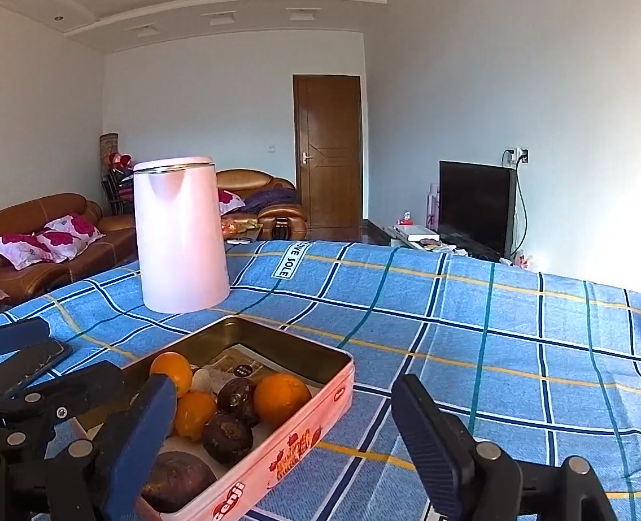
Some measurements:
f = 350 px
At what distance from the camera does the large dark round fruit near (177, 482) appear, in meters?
roughly 0.144 meters
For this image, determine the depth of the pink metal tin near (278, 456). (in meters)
roughly 0.195 meters
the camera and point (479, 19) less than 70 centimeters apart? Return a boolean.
false
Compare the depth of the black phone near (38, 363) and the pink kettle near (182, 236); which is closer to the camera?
the black phone
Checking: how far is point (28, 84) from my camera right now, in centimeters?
roughly 219.2 centimeters
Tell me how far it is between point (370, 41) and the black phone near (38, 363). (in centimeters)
roughly 464.4 centimeters
